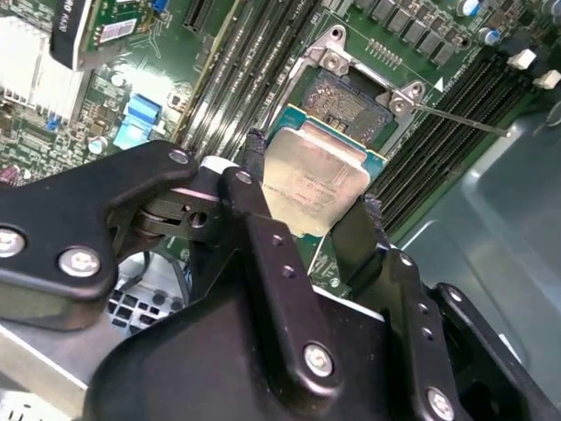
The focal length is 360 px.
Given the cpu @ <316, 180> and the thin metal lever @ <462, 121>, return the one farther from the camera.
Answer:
The thin metal lever.
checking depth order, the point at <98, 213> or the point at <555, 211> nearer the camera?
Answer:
The point at <98, 213>.
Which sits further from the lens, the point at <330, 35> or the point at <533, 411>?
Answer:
The point at <330, 35>.
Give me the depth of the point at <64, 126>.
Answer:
0.220 meters.
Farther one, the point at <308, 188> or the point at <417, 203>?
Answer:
The point at <417, 203>.
